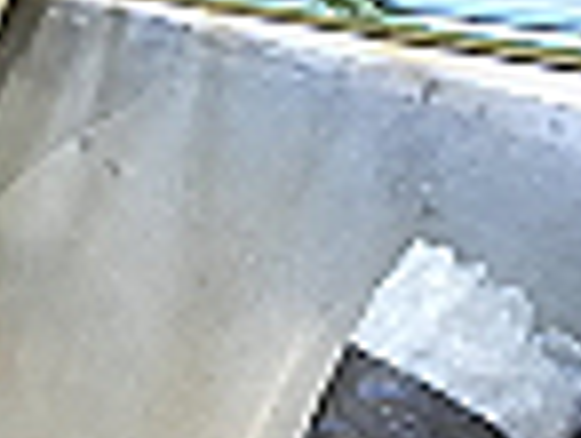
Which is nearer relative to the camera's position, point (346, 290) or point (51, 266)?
point (346, 290)

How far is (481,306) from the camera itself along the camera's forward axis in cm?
76.2

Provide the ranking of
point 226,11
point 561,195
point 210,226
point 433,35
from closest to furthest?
1. point 561,195
2. point 433,35
3. point 210,226
4. point 226,11

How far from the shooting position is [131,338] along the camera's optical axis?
2211mm

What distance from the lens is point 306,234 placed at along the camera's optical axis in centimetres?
172.9

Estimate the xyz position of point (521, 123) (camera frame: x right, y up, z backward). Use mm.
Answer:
(439, 182, -1328)

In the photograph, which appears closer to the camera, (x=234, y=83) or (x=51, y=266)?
(x=234, y=83)

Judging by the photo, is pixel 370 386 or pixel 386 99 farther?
pixel 386 99

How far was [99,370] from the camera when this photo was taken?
229.6 cm

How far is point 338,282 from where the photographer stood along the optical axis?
1.585 metres

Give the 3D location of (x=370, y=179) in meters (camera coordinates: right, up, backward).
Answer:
(0.181, 0.090, -1.611)

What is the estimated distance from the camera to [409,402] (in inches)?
28.93

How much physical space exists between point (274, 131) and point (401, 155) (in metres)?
0.518

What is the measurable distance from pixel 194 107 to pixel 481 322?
1.771 metres

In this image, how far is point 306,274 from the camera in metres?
1.681

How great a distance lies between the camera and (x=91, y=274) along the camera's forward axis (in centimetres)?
257.8

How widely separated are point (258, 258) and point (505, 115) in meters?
0.757

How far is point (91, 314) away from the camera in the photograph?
97.35 inches

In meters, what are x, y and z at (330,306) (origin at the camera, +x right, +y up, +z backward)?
(0.090, -0.192, -1.582)

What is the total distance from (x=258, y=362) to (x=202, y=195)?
63.5 centimetres

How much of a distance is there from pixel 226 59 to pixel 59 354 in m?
1.153

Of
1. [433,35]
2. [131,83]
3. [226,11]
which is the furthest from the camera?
[131,83]

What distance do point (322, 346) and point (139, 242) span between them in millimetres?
1010
